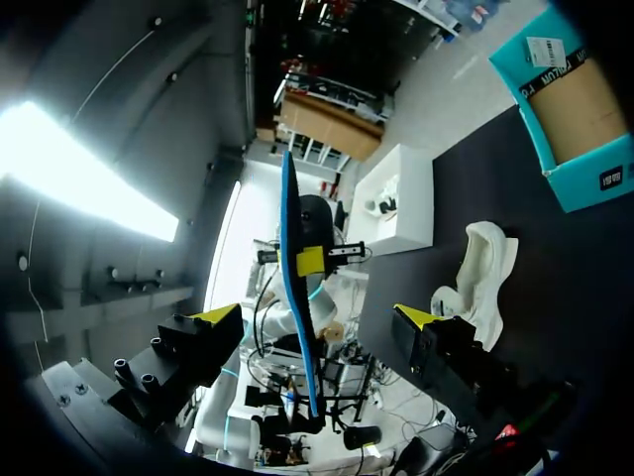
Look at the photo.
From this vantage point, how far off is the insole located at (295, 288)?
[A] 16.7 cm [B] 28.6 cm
A
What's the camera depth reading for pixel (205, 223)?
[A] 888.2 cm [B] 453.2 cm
B
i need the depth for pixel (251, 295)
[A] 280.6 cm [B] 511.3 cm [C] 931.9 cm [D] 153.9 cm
D
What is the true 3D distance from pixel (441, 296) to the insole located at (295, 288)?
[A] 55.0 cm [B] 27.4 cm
B
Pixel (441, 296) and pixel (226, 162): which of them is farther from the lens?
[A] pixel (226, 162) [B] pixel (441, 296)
A
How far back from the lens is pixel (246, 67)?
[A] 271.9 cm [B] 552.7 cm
A
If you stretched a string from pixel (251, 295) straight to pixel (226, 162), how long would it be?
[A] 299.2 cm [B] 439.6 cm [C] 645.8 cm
B
